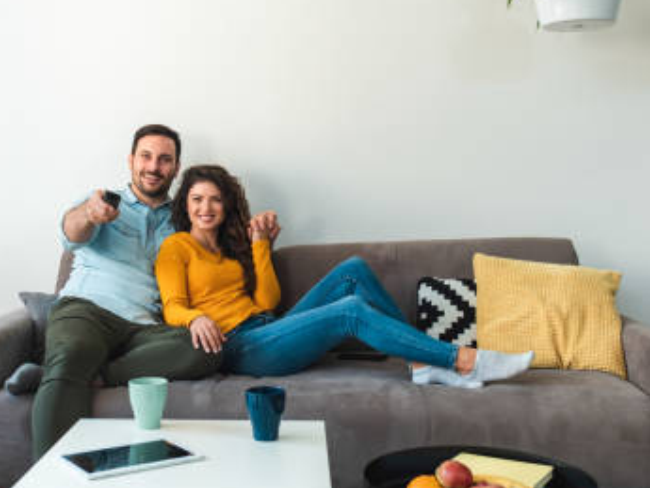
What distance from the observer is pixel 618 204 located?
322cm

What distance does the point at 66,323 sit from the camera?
240 cm

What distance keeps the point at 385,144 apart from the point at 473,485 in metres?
1.92

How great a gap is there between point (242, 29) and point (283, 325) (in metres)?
1.26

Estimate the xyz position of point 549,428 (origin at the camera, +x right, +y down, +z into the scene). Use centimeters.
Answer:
(60, 50, 225)

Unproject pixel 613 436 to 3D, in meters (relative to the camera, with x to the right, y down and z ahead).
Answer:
(0.77, 0.51, 2.24)

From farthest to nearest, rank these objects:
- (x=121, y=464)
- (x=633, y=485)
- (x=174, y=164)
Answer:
(x=174, y=164)
(x=633, y=485)
(x=121, y=464)

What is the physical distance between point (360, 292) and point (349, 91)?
2.92ft

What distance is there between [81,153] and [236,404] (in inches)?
53.1

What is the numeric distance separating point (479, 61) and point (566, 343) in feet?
3.80

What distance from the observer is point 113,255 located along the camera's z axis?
276cm

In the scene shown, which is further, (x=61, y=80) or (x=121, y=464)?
(x=61, y=80)

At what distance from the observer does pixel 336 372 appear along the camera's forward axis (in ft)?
8.37

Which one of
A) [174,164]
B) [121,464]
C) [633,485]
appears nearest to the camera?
[121,464]

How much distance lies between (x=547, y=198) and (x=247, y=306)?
4.18ft

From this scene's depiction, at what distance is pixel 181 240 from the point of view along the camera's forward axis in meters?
2.70

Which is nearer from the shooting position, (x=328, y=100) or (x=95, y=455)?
(x=95, y=455)

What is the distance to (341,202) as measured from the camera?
3.21m

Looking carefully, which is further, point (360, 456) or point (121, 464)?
point (360, 456)

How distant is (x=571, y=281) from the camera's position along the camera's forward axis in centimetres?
274

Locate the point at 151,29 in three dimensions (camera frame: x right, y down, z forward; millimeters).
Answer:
(-656, -813, 3142)

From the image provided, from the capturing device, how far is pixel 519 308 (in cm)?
272

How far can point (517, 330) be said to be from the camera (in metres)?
2.69
